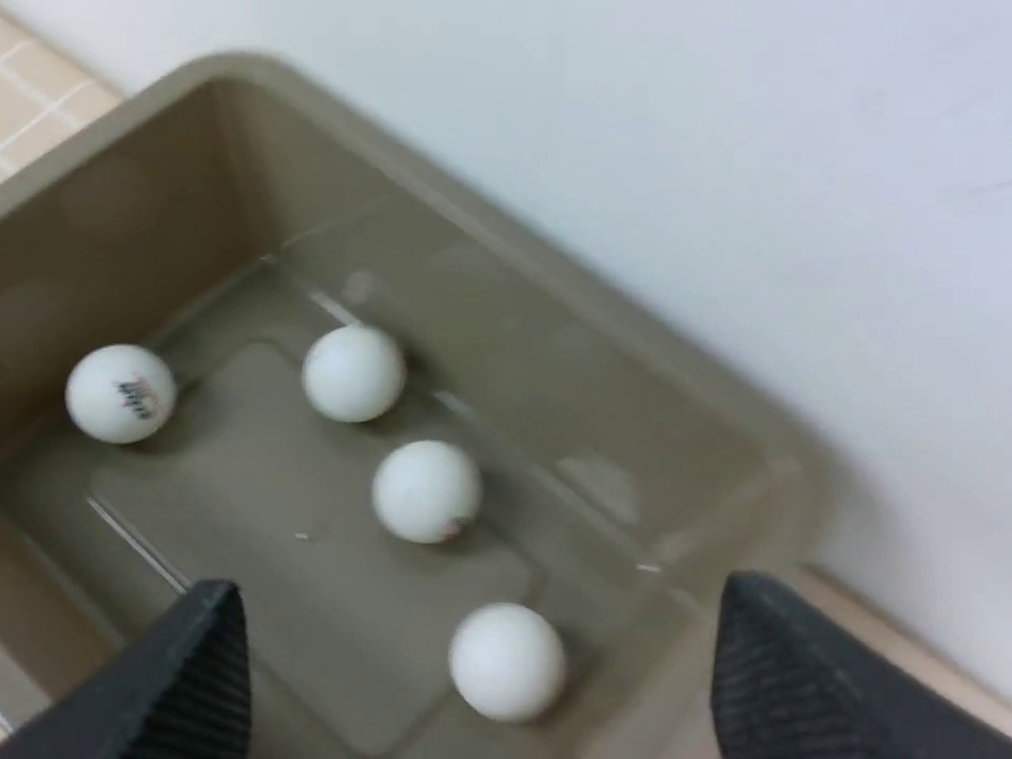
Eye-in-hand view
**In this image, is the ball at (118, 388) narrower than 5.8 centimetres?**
yep

